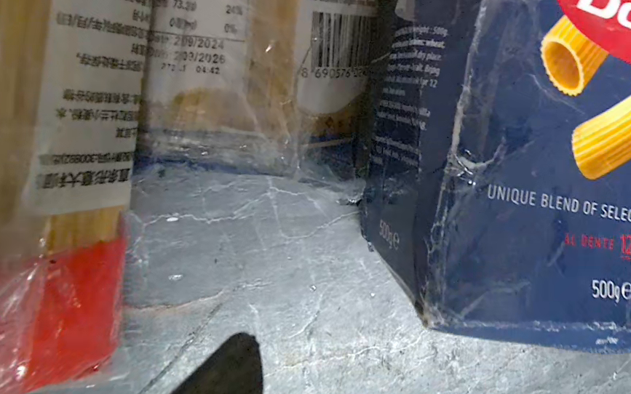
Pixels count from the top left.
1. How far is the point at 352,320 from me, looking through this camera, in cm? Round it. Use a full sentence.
The depth of the point at 352,320 is 21 cm.
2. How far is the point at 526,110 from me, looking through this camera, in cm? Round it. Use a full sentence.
The depth of the point at 526,110 is 13 cm.
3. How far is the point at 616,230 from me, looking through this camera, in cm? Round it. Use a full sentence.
The depth of the point at 616,230 is 14 cm.
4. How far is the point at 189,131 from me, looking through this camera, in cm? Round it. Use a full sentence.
The depth of the point at 189,131 is 16 cm.
